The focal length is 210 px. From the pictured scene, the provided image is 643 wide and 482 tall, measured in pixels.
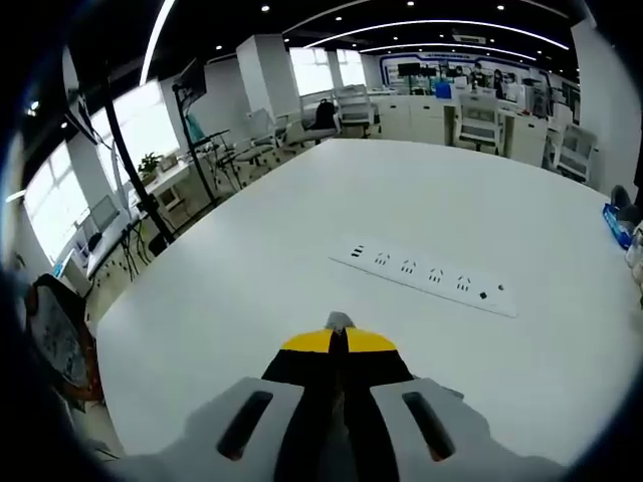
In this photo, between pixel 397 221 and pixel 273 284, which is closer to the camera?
pixel 273 284

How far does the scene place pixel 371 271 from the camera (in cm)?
30.2

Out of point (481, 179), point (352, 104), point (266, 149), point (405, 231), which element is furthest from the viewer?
point (266, 149)

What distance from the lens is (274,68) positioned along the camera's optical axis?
3.083 m

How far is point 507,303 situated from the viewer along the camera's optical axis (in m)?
0.201

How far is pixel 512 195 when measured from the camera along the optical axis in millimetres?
367

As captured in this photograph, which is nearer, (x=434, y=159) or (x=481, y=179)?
(x=481, y=179)

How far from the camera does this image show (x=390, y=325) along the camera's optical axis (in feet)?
0.759

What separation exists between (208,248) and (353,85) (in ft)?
8.468

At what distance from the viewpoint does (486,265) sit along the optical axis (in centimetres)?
25.7

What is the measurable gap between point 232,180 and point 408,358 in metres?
3.415

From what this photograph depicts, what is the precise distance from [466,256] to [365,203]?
235mm

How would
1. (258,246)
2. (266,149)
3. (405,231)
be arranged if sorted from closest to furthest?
(405,231), (258,246), (266,149)

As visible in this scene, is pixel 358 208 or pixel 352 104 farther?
pixel 352 104

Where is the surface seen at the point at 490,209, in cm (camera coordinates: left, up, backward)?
(-32.4, 5.3, -34.7)

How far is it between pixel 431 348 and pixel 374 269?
0.143 meters

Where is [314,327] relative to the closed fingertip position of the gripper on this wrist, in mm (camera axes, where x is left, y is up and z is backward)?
(33, -61, -121)

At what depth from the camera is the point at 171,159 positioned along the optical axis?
2.054 meters

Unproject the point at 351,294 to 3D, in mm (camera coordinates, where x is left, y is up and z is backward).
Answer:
(-25, -80, -278)

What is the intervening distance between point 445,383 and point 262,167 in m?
3.431

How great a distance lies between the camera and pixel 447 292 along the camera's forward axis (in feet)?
0.803

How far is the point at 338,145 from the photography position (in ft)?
2.709

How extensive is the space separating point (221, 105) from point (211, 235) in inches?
176.67

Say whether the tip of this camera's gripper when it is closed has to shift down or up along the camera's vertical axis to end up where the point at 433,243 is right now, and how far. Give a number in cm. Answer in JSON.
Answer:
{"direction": "up", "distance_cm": 4.2}

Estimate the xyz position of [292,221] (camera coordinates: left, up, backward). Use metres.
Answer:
(0.084, 0.029, -0.444)

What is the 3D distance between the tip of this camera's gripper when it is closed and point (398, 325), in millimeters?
132

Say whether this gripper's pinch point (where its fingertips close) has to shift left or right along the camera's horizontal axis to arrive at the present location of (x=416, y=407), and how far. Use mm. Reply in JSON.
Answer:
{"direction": "right", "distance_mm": 17}
